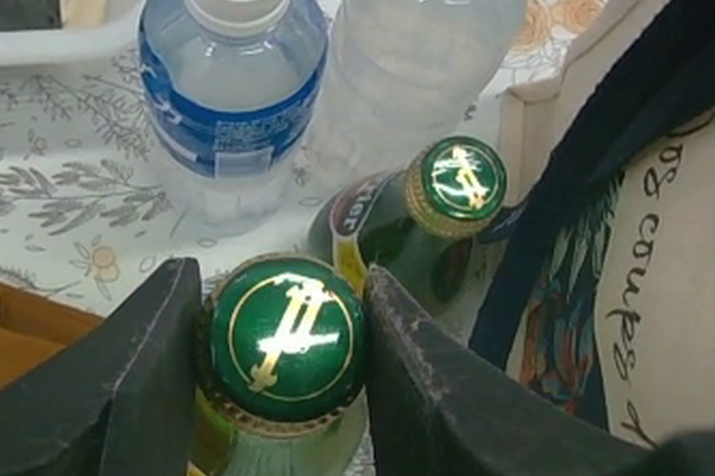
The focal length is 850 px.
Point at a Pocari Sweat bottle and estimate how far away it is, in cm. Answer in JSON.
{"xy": [230, 26], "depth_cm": 23.8}
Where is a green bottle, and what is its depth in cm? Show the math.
Position in the image: (284, 337)
Opposite edges: (199, 386), (360, 395)
Size in pixels = √((360 − 199)² + (395 − 386)²) = 161 px
Physical size ≈ 2.5 cm
Distance = focal length × physical size ÷ size in pixels = 850 × 2.5 ÷ 161 = 13.2 cm
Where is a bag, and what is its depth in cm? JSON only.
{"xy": [660, 266], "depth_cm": 22.7}
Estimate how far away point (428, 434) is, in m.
0.082
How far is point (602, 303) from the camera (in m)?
0.257
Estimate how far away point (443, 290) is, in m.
0.289
